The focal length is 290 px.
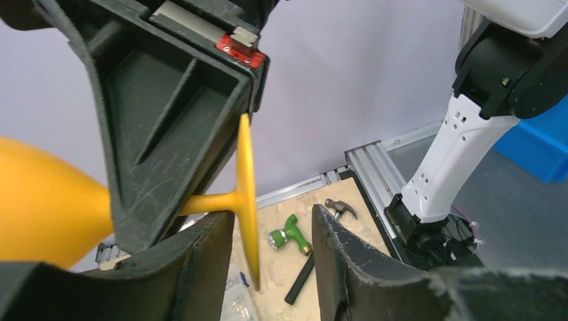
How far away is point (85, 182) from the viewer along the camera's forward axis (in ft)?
0.365

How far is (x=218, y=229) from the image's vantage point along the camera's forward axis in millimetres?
112

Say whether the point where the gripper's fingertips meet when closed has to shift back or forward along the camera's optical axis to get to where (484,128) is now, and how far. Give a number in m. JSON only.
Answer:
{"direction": "forward", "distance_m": 0.181}

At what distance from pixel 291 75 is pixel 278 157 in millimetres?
221

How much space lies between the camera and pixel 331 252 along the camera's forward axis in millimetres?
88

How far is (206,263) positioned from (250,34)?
8.9cm

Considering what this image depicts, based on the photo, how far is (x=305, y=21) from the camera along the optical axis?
51.9 cm

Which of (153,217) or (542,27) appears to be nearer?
(153,217)

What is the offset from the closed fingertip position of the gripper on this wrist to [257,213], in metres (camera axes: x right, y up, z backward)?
(-0.070, -0.103, -0.576)

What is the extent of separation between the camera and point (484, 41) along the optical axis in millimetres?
298

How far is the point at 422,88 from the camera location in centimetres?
67.6

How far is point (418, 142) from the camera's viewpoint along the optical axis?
0.733m

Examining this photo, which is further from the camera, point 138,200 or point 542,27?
point 542,27

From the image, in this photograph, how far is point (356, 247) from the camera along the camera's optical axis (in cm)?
9.0

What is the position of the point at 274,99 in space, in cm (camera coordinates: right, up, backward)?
(-2.9, 13.5, -61.9)

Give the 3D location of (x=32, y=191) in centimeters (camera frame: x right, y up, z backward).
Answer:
(-8.8, -1.0, -9.7)

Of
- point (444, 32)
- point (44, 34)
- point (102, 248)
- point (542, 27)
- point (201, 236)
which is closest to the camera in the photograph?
point (201, 236)

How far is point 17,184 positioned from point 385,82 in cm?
65.8

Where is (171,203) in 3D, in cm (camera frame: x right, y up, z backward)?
(-4.5, -1.6, -11.1)

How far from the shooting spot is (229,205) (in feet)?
0.411

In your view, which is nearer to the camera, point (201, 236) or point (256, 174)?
point (201, 236)

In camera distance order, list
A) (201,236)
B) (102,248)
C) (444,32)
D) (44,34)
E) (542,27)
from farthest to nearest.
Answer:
(102,248)
(444,32)
(44,34)
(542,27)
(201,236)

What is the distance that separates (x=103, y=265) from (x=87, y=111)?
1.445 feet

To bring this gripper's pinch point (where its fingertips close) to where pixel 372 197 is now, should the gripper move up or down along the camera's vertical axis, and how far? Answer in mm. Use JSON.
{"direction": "down", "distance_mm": 56}

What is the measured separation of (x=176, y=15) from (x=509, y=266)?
2.038ft

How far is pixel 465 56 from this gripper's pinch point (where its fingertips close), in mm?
304
